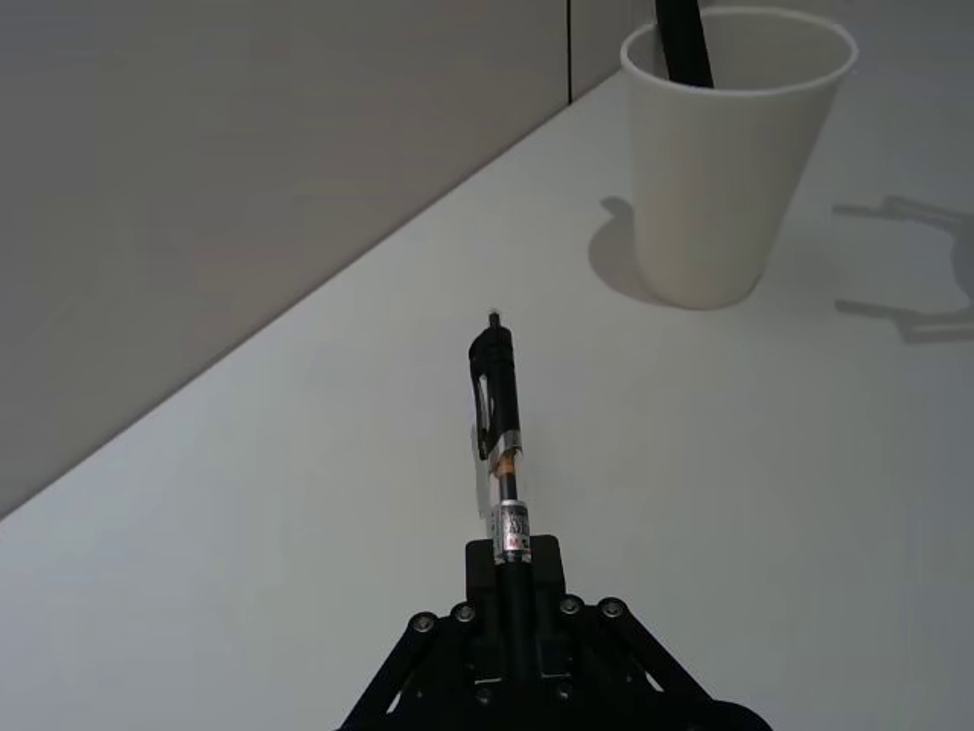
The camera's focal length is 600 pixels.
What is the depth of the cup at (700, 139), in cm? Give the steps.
Physical size ≈ 7.6 cm
Edge pixels: (631, 109), (798, 183)
Size in the image = √((798 − 631)² + (183 − 109)²) = 183 px
Depth = focal length × physical size ÷ size in the image = 600 × 7.6 ÷ 183 = 24.9 cm
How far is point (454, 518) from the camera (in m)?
0.223
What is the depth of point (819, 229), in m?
0.338
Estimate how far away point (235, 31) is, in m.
0.254
